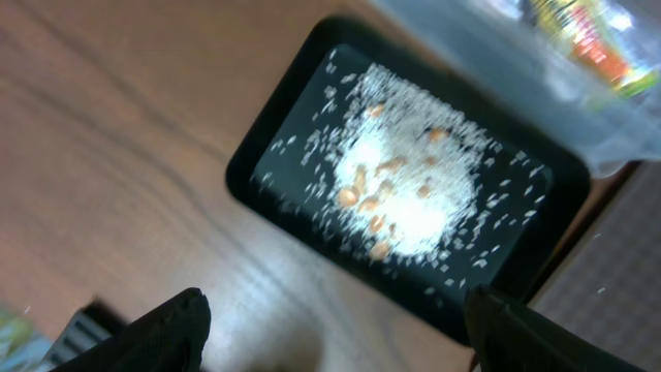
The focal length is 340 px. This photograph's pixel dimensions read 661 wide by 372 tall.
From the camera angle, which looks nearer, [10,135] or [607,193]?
[607,193]

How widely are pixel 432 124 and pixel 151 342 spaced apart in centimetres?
29.6

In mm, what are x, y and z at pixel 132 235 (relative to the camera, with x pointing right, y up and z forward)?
(-203, -49, 338)

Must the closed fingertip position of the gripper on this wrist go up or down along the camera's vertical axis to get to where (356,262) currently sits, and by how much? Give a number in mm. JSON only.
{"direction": "down", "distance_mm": 39}

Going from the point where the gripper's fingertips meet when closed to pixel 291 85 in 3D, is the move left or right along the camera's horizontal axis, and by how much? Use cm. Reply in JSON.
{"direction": "left", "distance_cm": 3.7}

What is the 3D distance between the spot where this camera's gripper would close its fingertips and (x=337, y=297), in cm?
24.2

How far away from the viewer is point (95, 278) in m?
0.340

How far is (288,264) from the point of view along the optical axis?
32.9 cm

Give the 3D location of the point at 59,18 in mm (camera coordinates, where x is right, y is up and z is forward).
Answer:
(-284, 175, 345)

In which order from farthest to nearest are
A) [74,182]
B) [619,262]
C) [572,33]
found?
[74,182], [619,262], [572,33]

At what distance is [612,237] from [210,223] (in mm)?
383

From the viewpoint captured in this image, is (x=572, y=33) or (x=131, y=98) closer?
(x=572, y=33)

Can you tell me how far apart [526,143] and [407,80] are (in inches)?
4.83

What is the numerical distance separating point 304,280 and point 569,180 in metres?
0.259

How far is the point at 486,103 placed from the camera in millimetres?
295

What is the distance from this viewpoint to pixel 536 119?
12.16 inches

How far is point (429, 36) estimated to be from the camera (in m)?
0.314

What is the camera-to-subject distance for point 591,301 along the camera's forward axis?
30.8cm

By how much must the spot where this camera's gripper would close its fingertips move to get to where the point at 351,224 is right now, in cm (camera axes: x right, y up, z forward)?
(1.9, -0.3, 22.6)

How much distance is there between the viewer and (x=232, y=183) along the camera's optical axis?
0.991 feet

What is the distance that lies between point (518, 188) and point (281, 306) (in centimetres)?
25.4

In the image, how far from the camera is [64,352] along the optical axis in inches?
12.82

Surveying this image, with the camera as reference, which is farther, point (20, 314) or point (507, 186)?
point (20, 314)

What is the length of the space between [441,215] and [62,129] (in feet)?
1.287

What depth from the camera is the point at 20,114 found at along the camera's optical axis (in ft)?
1.134

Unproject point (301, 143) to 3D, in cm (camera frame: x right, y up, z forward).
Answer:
(-3.1, 4.2, 32.6)

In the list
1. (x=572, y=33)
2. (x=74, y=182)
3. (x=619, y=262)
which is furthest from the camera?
(x=74, y=182)
